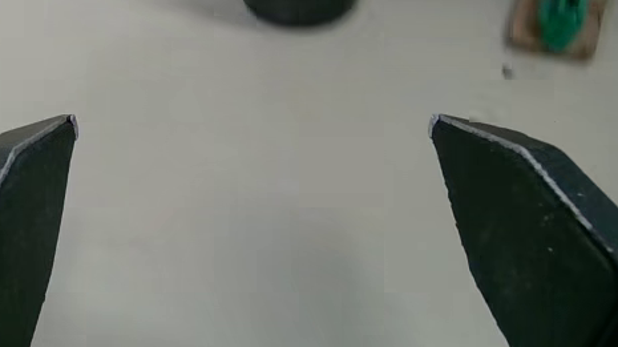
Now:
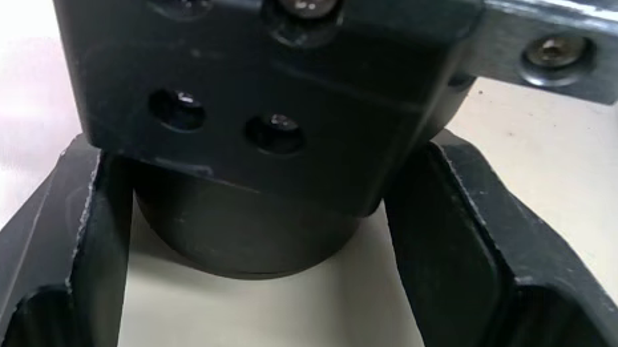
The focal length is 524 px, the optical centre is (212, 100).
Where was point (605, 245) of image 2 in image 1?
[480, 25]
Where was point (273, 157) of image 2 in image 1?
out of view
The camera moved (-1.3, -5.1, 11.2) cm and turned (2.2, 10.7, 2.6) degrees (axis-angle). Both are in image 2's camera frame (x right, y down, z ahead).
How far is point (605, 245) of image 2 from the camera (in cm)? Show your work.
Same point in image 1: (480, 25)
Lens distortion: too large to triangulate
Estimated depth ≈ 9.7 cm
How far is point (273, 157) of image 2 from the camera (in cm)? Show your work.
Same point in image 1: out of view, so can't triangulate
Estimated depth ≈ 6.0 cm
